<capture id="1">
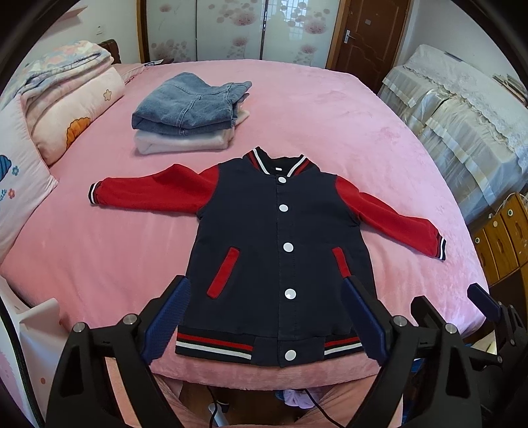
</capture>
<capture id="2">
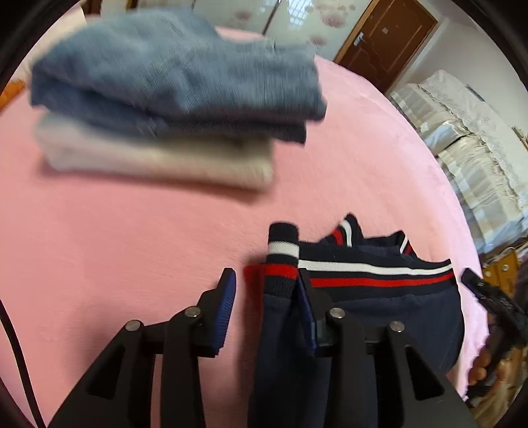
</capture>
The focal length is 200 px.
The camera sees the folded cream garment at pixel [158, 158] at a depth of 13 cm.
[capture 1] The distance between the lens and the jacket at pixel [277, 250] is 32 cm.
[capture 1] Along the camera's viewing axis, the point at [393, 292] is 29 cm out.
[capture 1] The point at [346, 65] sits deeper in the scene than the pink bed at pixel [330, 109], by 132 cm.
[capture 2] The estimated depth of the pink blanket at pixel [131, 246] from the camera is 12 cm.
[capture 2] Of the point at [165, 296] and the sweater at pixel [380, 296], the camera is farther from the sweater at pixel [380, 296].
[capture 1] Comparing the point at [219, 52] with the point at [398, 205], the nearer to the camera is the point at [398, 205].
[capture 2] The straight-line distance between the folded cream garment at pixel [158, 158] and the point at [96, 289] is 11 cm.
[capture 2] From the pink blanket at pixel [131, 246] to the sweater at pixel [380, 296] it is 20 cm.
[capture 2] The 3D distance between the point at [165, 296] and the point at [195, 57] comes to 20 cm.
